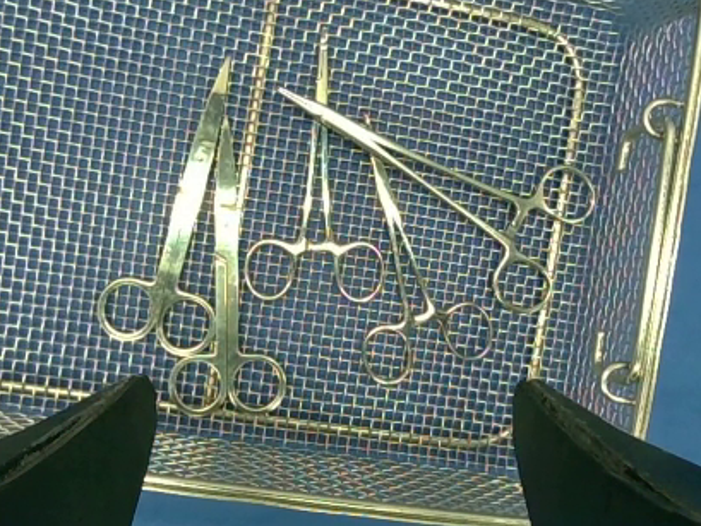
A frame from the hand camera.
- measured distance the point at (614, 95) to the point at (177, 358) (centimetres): 24.7
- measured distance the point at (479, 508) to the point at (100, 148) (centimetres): 22.7
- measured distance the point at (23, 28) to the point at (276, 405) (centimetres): 20.3
